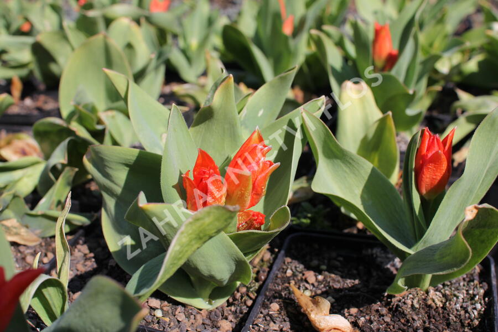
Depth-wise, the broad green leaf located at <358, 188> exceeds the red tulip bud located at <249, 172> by 6.8cm.
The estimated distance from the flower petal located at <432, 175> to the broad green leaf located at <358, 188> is 4.6cm.
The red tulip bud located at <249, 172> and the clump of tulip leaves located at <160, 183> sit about 5.0cm from each other.
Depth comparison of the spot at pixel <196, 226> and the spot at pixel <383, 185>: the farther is the spot at pixel <383, 185>.
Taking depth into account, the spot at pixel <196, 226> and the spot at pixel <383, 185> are 13.9cm apart.
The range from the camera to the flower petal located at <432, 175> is 38.0cm.
